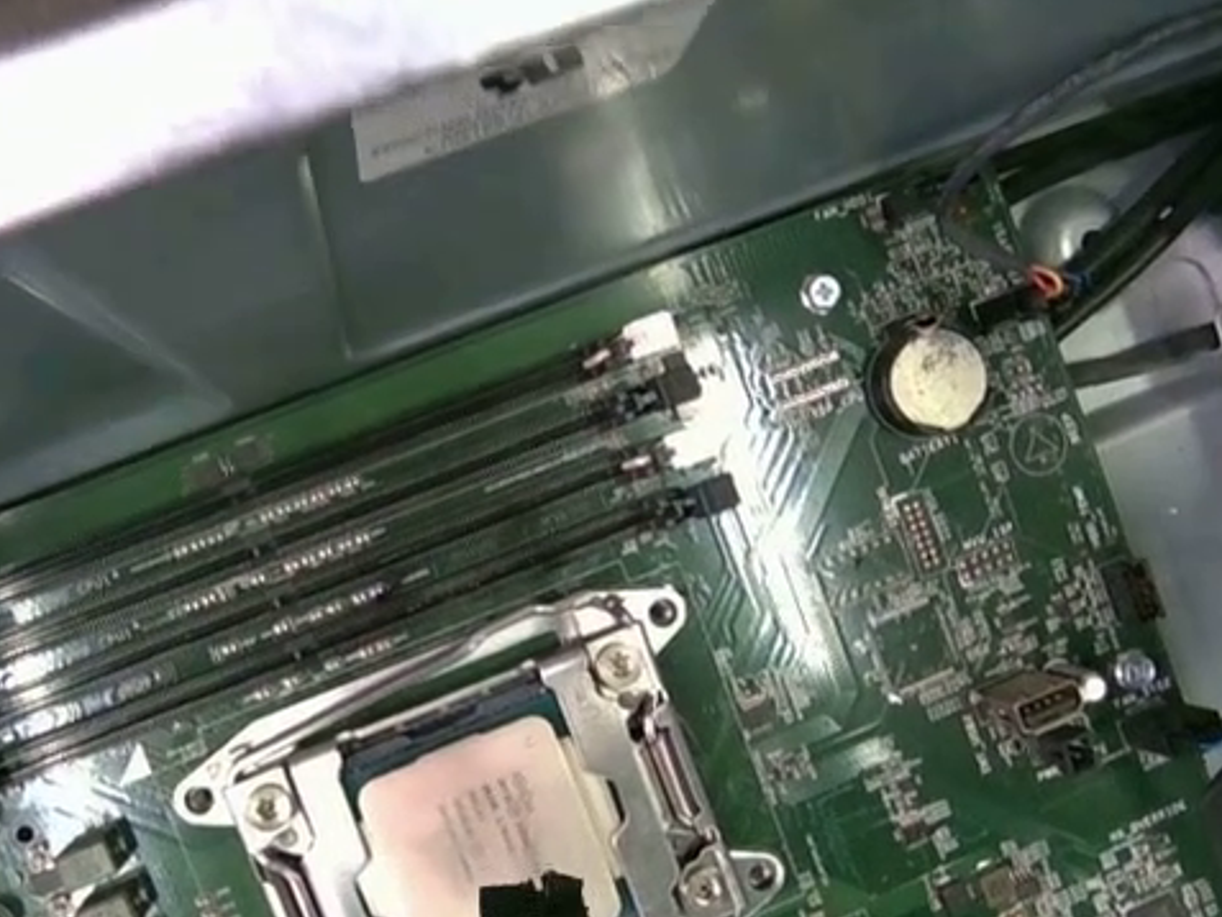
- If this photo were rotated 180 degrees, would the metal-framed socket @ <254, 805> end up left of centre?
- no
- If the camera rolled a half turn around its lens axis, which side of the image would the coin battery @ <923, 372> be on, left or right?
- left
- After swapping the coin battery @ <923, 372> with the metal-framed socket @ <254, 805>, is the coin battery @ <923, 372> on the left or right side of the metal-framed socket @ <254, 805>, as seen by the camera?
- left
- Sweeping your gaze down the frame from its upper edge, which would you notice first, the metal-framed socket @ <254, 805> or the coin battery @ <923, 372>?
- the coin battery
